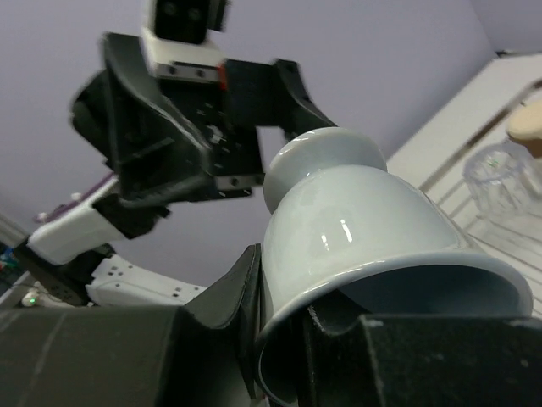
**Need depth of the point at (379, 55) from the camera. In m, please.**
0.713 m.

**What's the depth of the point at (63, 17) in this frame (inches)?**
22.3 in.

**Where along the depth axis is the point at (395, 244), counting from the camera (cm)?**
9.7 cm.

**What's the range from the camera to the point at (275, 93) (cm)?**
23.9 cm.

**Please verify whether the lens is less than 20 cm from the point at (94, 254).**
No.

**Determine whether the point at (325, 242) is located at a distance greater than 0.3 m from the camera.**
No.

